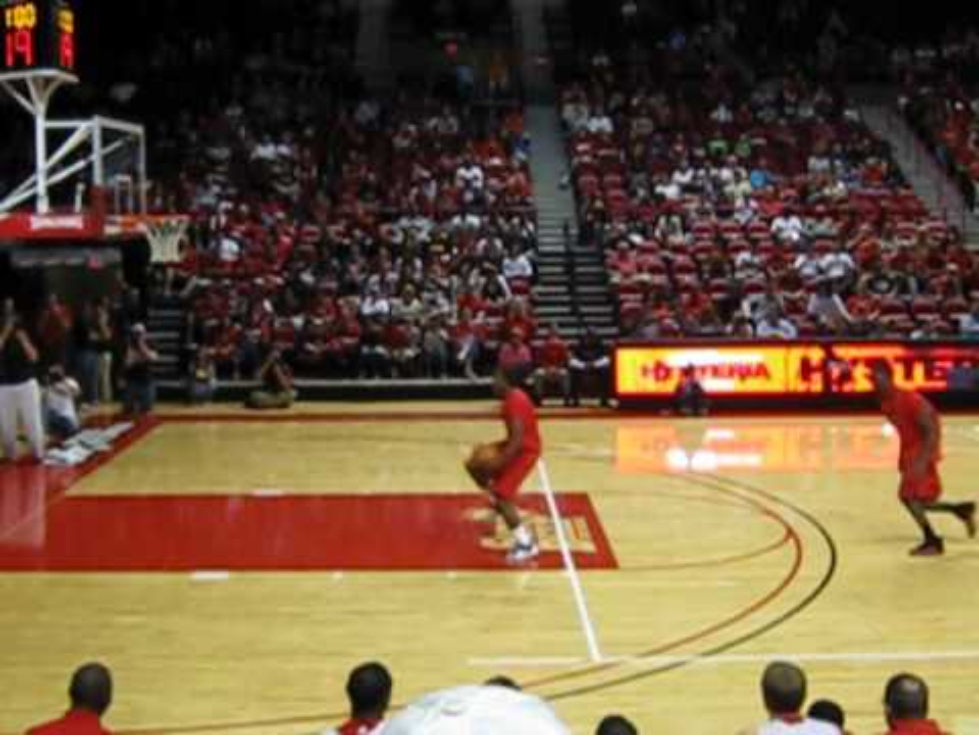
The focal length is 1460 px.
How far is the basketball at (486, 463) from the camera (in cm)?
1105.1
